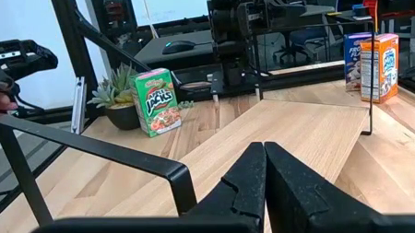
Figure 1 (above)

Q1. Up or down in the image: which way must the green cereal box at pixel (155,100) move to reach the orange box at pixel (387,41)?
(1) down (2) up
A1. (2)

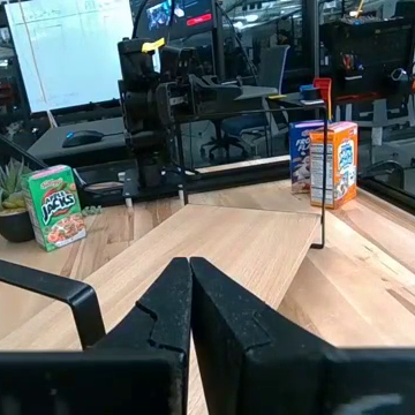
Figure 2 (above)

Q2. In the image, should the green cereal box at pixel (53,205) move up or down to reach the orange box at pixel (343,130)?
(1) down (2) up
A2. (2)

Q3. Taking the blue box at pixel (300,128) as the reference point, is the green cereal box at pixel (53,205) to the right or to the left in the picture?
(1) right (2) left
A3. (2)

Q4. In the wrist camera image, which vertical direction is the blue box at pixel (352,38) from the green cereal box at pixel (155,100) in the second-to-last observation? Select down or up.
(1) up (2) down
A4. (1)

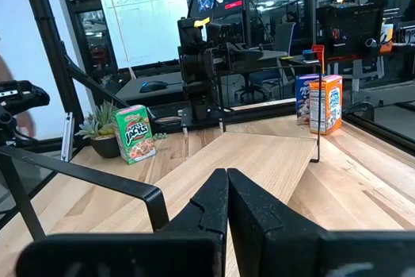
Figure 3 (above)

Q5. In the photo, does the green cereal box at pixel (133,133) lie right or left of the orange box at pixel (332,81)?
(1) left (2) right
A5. (1)

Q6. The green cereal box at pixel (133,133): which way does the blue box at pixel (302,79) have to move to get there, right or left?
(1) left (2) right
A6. (1)

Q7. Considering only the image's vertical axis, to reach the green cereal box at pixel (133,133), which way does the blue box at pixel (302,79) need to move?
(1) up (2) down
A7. (2)

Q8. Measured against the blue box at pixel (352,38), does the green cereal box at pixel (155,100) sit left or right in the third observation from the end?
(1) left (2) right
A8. (1)

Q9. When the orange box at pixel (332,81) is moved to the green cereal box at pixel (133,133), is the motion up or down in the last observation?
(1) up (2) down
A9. (2)

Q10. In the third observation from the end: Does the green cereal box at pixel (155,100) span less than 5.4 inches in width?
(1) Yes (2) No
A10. (1)

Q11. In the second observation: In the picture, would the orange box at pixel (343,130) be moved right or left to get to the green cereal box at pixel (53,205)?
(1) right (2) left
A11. (2)

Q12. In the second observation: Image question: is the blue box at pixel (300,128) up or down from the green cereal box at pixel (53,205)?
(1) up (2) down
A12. (1)

